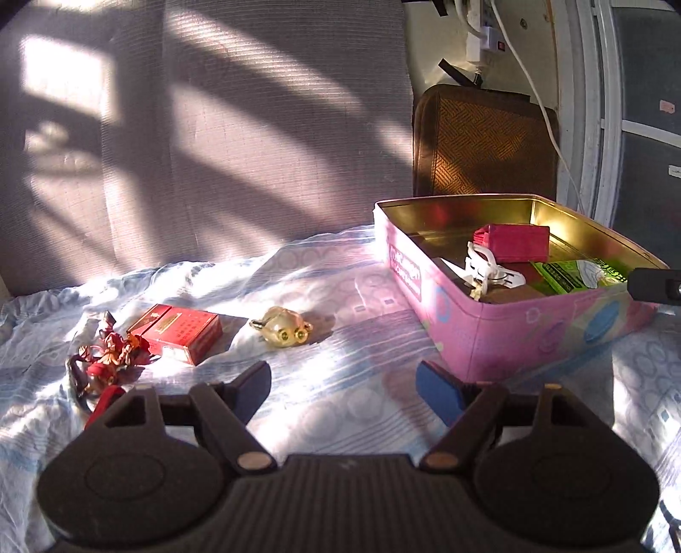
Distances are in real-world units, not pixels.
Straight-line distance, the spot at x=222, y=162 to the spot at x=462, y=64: 415 mm.
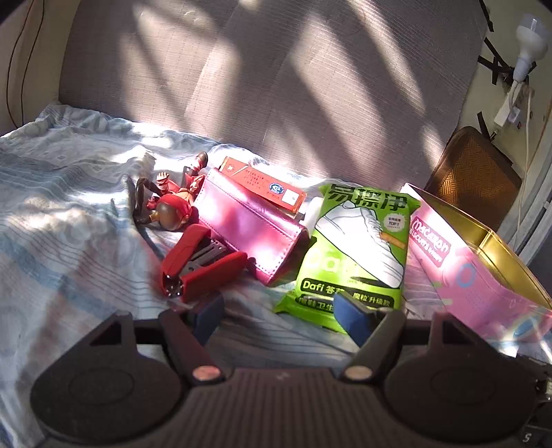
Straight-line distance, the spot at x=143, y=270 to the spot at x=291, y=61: 365 mm.
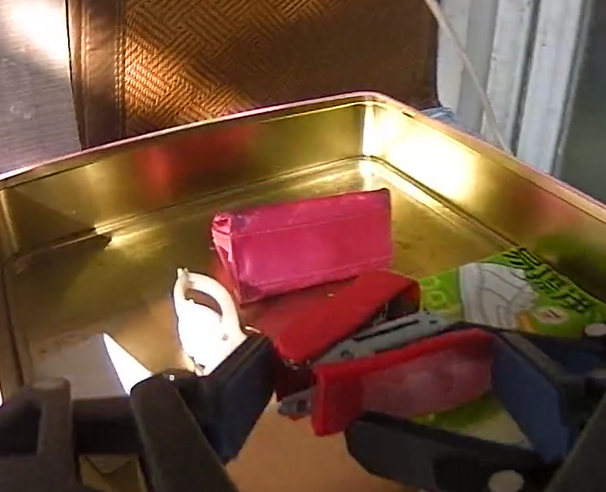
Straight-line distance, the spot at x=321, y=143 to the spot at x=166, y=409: 380 mm.
